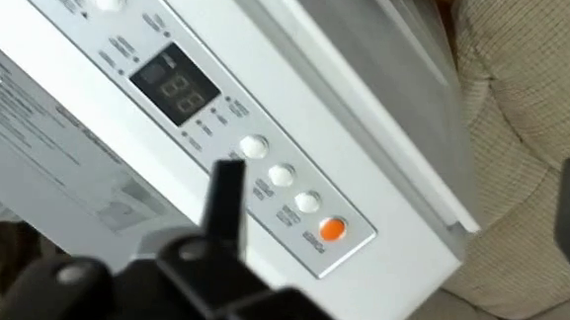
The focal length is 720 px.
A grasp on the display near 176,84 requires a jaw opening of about 0.037 meters.
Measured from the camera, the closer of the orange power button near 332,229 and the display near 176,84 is the display.
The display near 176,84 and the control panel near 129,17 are 0.042 meters apart.
